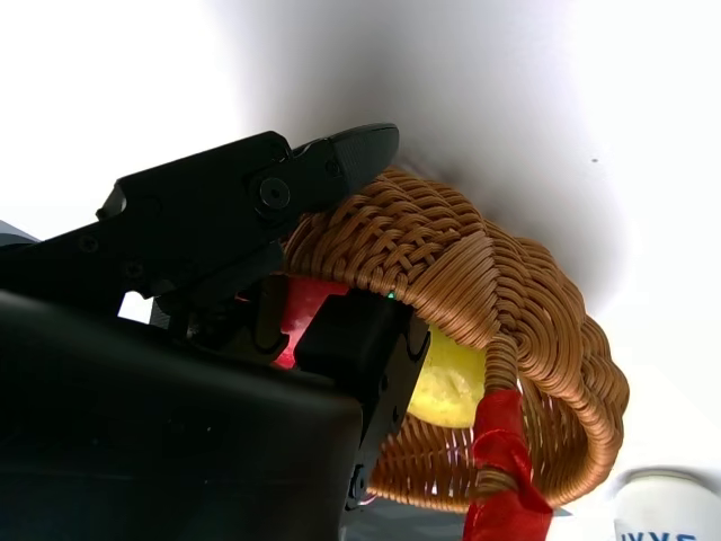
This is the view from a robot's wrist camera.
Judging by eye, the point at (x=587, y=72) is 156 mm from the camera.
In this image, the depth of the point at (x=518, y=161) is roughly 189 mm.
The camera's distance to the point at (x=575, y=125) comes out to 171 mm.
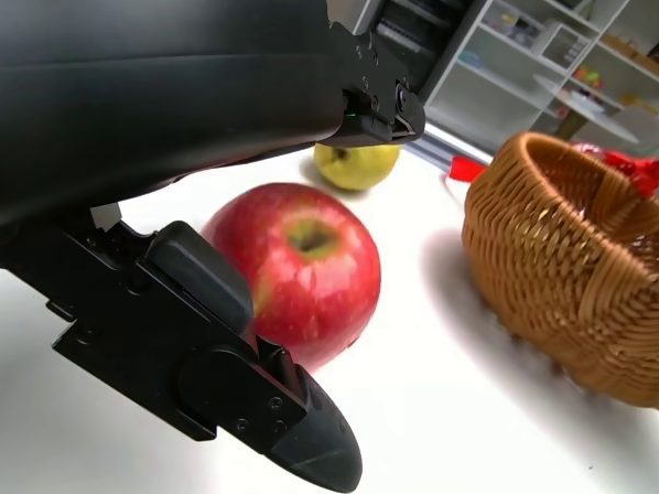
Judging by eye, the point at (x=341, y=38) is 114 mm from the camera.
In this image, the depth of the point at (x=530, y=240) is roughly 214 mm.
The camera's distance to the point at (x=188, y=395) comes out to 83 mm.
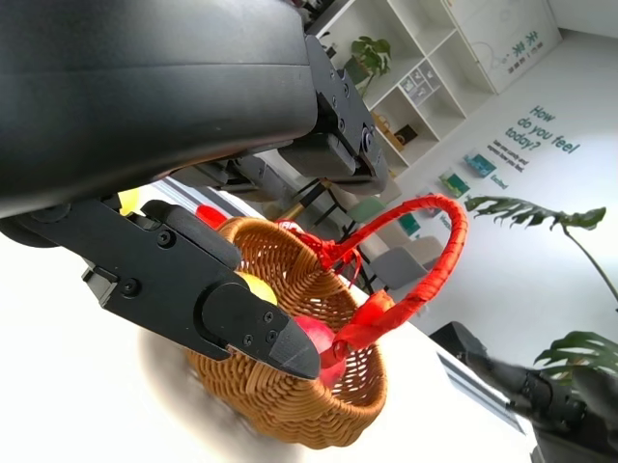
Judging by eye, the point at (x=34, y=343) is 215 mm from the camera.
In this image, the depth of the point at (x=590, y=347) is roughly 1288 mm.
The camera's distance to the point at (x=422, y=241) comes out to 3062 mm.
